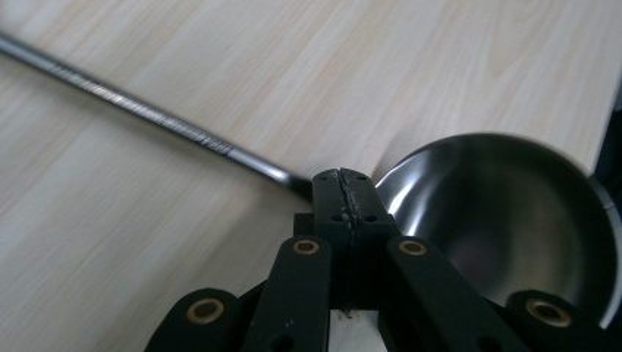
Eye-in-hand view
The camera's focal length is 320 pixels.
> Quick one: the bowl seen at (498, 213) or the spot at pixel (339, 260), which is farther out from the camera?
the bowl seen at (498, 213)
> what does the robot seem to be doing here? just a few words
maybe gripping or reaching for a metal rod
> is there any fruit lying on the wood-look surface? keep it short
no, none in view
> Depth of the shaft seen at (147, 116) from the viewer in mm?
roughly 107 millimetres
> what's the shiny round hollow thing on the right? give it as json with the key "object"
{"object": "metal bowl"}
